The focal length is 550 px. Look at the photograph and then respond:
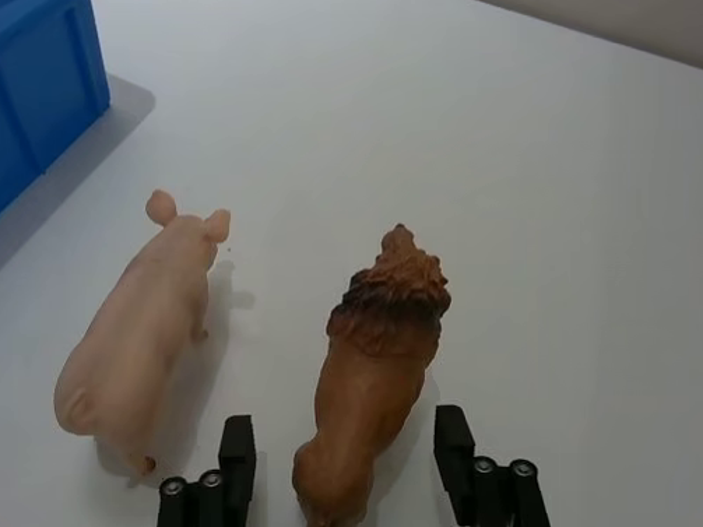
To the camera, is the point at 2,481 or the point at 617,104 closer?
the point at 2,481

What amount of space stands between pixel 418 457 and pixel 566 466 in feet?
0.18

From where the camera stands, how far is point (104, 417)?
0.14 meters

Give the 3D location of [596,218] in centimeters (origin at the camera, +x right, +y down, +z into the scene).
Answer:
(12.2, -2.2, 28.0)

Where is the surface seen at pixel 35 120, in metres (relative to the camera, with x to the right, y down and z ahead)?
(-0.133, -0.060, 0.228)

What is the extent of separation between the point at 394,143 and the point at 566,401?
156 millimetres

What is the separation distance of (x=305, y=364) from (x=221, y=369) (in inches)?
1.21

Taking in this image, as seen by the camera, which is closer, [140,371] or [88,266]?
[140,371]

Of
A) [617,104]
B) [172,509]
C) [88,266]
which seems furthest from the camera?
[617,104]

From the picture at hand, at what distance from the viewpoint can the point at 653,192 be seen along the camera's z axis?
299 mm

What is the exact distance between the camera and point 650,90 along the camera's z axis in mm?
362

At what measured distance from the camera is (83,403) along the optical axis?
5.43 inches

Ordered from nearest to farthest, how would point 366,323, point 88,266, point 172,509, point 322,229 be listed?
point 172,509 < point 366,323 < point 88,266 < point 322,229

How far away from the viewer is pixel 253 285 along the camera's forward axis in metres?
0.22

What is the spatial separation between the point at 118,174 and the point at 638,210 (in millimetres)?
257

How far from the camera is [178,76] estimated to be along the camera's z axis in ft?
1.00

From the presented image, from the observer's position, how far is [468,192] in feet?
0.92

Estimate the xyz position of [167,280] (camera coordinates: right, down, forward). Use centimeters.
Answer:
(-5.6, 0.5, 16.6)

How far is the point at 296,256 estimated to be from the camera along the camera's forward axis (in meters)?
0.24

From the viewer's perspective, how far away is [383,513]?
0.568 ft

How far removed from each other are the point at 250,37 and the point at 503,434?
0.893 feet

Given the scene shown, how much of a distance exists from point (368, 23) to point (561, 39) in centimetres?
13.3

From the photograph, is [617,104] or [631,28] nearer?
[617,104]
